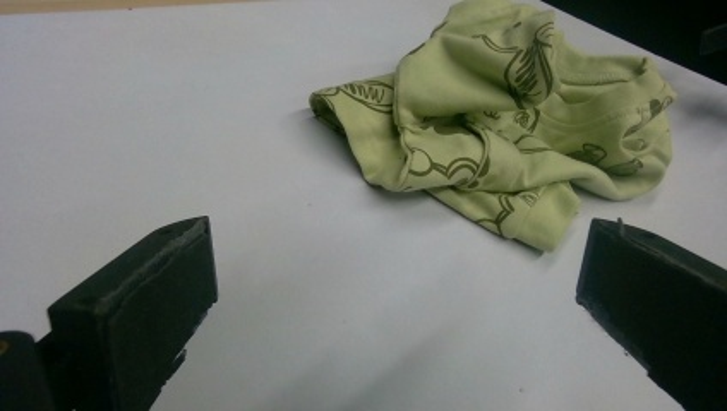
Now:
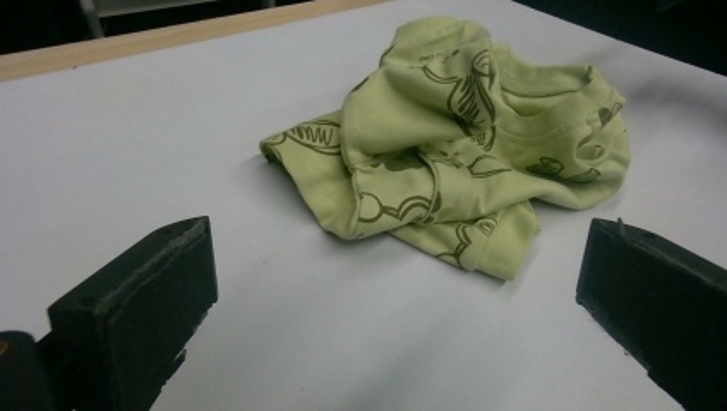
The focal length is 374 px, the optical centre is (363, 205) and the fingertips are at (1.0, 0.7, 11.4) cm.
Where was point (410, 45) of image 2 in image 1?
[464, 22]
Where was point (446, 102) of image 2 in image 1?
[504, 72]
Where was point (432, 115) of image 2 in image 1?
[487, 85]
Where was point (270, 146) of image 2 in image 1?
[322, 96]
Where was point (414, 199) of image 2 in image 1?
[463, 160]
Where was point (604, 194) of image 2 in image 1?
[643, 188]
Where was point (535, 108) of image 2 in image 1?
[583, 96]
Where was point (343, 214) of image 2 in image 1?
[390, 170]
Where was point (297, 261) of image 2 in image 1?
[341, 208]
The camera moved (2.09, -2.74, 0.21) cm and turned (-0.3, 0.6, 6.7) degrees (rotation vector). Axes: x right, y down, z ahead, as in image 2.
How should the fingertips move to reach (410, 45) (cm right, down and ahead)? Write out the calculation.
In image 1: (464, 22)
Lens distortion: small
Corrected for the turn = (464, 22) rotated by (0.3, -0.6, -6.7) degrees = (438, 10)
Shift in y = 10 - 45 = -35 px
Pixels from centre = 10 - 205 = -195 px
Depth = (focal length * move down - pixels from centre * move ahead) / shift = (374 * (-2.74) - (-195) * 0.21) / (-35) = (-1024.76 - (-40.95)) / (-35) = -983.81 / (-35) = 28.1 cm
Right of the camera = (x - centre x) * depth / focal length = (410 - 363) * 28.1 / 374 = 3.5 cm
Down from the camera = (y - centre y) * depth / focal length = (45 - 205) * 28.1 / 374 = -12.0 cm
From the fingertips = (right, down, depth) - fingertips = (3.5, -12.0, 28.1) - (1.0, 0.7, 11.4) = (2.5, -12.7, 16.7) cm
Would the fingertips close on that exact spot? no
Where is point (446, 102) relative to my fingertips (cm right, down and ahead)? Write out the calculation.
In image 1: (504, 72)
Lens distortion: small
Corrected for the turn = (504, 72) rotated by (0.3, -0.6, -6.7) degrees = (483, 55)
Shift in y = 55 - 102 = -47 px
Pixels from centre = 55 - 205 = -150 px
Depth = (focal length * move down - pixels from centre * move ahead) / shift = (374 * (-2.74) - (-150) * 0.21) / (-47) = (-1024.76 - (-31.5)) / (-47) = -993.26 / (-47) = 21.1 cm
Right of the camera = (x - centre x) * depth / focal length = (446 - 363) * 21.1 / 374 = 4.7 cm
Down from the camera = (y - centre y) * depth / focal length = (102 - 205) * 21.1 / 374 = -5.8 cm
From the fingertips = (right, down, depth) - fingertips = (4.7, -5.8, 21.1) - (1.0, 0.7, 11.4) = (3.7, -6.5, 9.7) cm
Would the fingertips close on that exact spot? no
